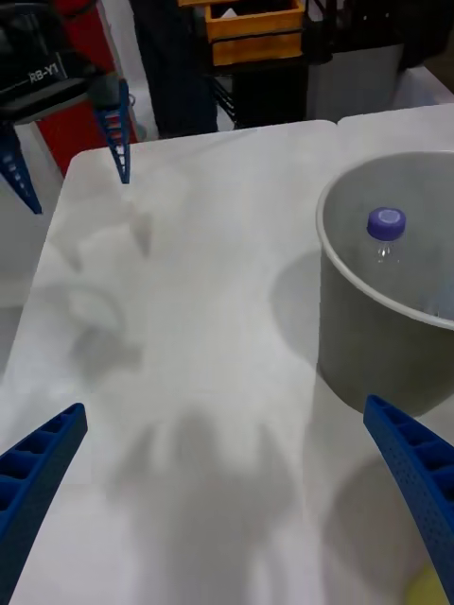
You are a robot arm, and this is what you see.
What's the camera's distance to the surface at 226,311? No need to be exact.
~0.54m
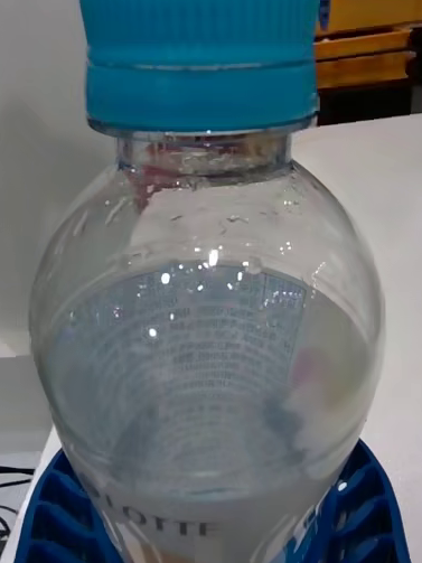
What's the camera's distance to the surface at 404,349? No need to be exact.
~0.33m
